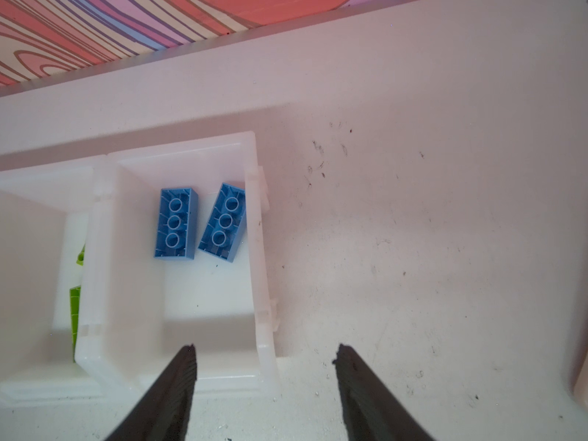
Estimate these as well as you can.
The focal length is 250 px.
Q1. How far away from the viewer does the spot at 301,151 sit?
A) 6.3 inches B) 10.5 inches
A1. B)

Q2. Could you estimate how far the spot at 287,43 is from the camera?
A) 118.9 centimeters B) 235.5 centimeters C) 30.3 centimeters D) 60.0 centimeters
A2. C)

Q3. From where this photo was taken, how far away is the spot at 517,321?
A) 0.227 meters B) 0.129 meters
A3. A)

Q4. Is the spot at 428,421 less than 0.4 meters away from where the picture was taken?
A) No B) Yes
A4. B)

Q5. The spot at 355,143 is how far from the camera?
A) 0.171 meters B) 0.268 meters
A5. B)

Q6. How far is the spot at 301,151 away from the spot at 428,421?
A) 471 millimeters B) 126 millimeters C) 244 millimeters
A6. C)

